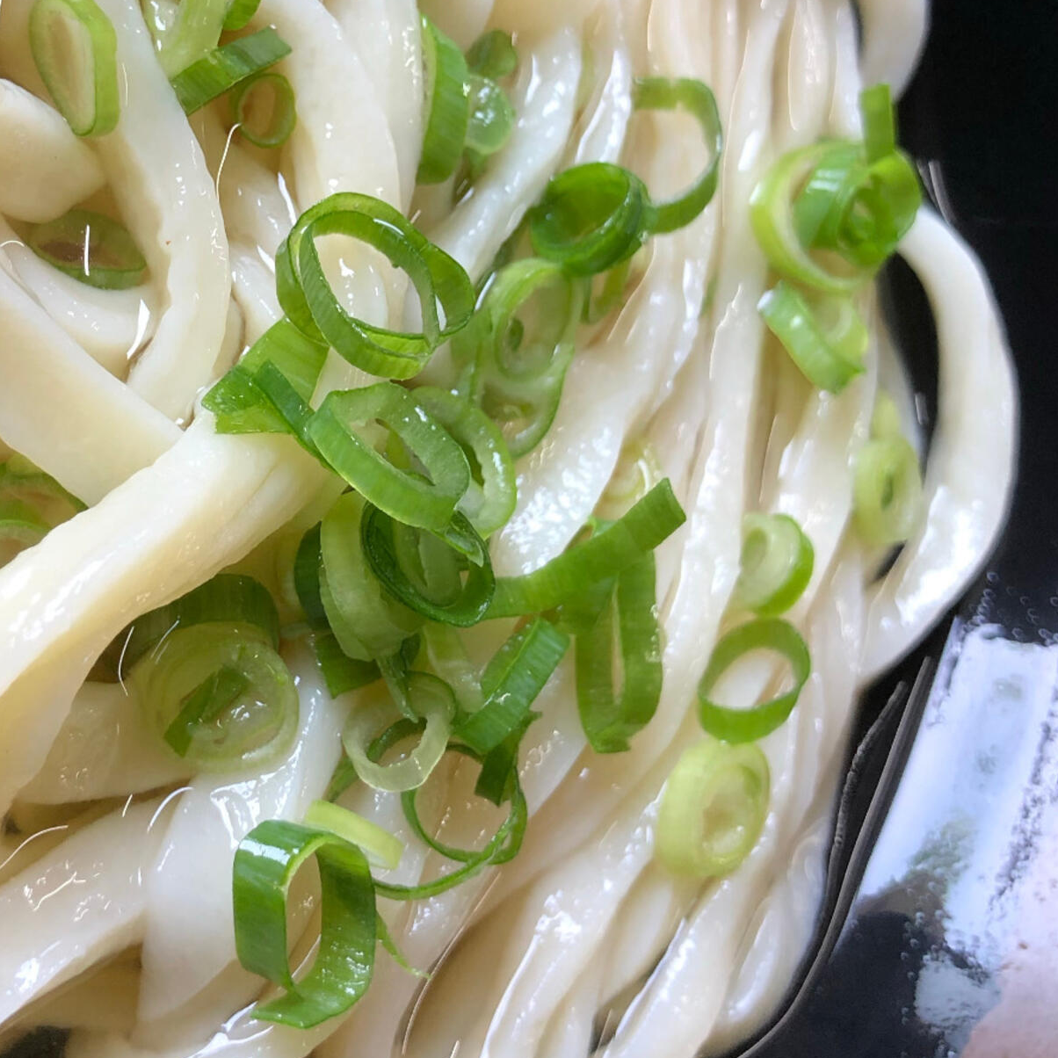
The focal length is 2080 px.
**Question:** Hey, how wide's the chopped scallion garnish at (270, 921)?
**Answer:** 1.0 cm

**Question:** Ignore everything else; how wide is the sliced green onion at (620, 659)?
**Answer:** 0.7 cm

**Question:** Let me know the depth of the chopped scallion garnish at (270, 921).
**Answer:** 14.6 cm

